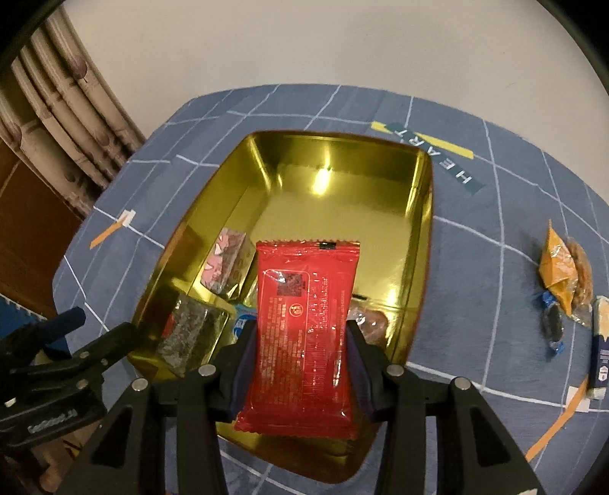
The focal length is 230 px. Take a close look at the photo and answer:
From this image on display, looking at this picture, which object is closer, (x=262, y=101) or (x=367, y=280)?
(x=367, y=280)

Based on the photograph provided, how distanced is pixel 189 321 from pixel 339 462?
144 millimetres

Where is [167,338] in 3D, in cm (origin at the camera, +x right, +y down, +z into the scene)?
(-9.9, 5.6, 14.8)

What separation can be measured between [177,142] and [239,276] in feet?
1.089

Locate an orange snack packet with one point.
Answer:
(558, 274)

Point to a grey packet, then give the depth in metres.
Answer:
(190,335), 0.146 metres

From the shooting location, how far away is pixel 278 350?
107 millimetres

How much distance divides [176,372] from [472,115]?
48.7 centimetres

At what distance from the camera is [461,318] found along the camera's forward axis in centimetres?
14.0

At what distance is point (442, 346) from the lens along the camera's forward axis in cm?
13.6

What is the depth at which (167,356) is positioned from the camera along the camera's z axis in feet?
0.466

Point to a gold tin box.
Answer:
(423, 213)

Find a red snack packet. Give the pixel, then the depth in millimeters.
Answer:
[305, 305], 117 millimeters

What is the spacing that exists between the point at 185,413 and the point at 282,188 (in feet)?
0.677

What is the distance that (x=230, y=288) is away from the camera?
0.162 meters

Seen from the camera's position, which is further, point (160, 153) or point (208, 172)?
point (160, 153)

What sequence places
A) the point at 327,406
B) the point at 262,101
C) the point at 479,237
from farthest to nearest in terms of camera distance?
the point at 262,101 > the point at 479,237 > the point at 327,406

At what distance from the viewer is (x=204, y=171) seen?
0.890ft

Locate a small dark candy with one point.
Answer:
(552,328)

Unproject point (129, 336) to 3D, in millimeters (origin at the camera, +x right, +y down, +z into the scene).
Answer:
(-109, 46, 114)

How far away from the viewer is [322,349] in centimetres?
10.6

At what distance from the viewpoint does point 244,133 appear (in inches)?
11.54
